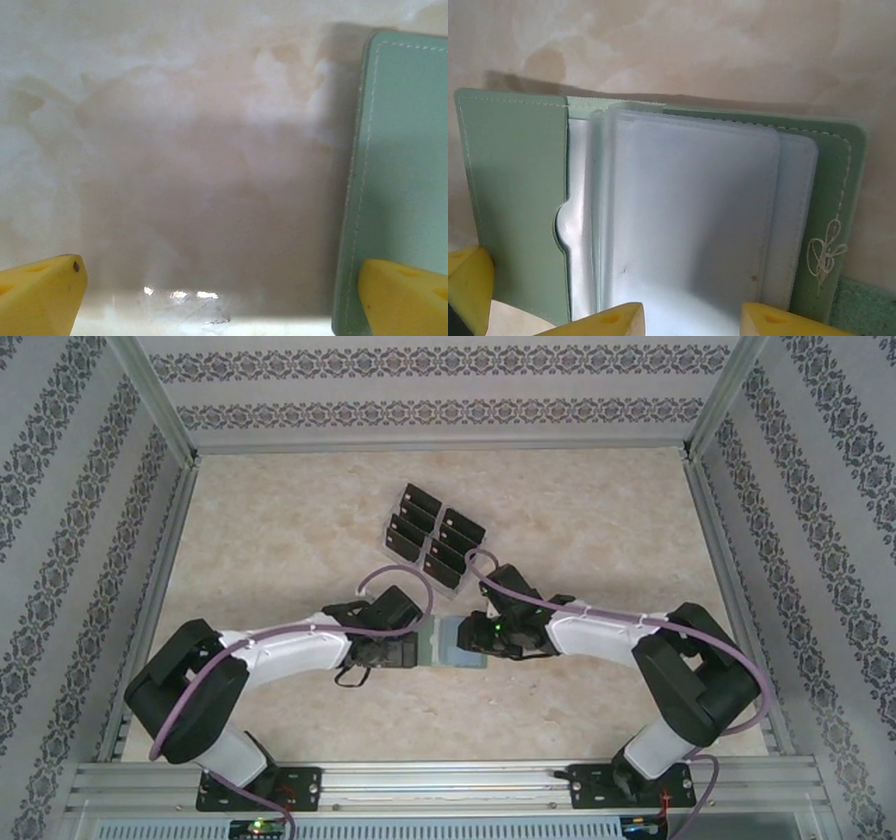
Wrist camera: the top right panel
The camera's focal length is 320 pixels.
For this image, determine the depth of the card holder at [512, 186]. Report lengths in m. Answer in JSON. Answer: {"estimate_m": 0.137}
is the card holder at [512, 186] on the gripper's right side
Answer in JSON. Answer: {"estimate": false}
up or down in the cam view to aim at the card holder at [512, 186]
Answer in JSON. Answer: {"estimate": "up"}
